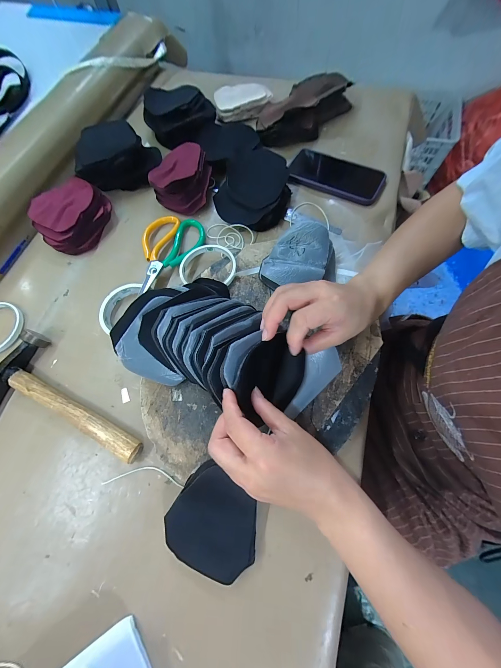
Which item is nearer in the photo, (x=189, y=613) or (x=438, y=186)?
(x=189, y=613)

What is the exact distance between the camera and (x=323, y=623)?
0.239 metres

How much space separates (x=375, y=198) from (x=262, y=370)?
0.368 metres

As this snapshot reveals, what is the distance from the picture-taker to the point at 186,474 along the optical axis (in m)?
0.281

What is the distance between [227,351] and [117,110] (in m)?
0.696

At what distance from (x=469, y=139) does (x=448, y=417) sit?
4.055 feet

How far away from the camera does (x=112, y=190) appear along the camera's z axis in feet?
1.446

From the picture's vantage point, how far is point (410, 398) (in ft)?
1.108

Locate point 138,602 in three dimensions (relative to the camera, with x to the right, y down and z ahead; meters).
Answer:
(-0.115, 0.277, 0.254)

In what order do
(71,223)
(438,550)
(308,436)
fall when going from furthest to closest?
(71,223) > (438,550) > (308,436)

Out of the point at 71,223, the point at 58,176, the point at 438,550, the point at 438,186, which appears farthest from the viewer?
the point at 438,186

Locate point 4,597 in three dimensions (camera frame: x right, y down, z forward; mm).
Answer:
(-259, 278, 260)

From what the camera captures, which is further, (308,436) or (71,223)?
(71,223)

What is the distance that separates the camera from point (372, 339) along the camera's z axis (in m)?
0.323

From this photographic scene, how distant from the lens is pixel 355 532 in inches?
7.81

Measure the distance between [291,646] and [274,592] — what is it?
0.042m

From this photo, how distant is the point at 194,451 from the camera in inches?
11.43

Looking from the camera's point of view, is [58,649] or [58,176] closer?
[58,649]

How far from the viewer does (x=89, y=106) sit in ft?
1.752

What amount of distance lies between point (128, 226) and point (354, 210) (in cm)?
39.0

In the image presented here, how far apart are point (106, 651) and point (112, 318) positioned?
0.354 m

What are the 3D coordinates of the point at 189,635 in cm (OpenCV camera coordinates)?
(-6.0, 29.7, 24.3)

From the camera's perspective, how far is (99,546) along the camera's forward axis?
0.274 meters
